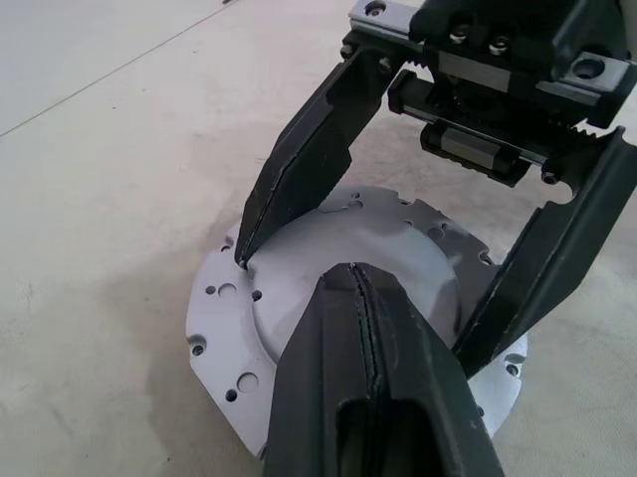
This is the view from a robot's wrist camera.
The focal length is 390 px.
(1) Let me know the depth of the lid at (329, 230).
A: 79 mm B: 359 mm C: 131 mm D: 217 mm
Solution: C
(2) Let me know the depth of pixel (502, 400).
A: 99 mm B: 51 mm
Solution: A
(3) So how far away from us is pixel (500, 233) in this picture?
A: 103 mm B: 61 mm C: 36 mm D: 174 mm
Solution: D
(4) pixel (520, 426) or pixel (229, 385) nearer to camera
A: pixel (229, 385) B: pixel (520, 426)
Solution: A
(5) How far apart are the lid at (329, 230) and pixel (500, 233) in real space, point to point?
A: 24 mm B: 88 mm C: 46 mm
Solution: B
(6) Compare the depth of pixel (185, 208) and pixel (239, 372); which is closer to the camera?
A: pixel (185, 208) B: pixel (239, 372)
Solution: B
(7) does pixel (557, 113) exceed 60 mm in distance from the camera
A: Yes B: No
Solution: A
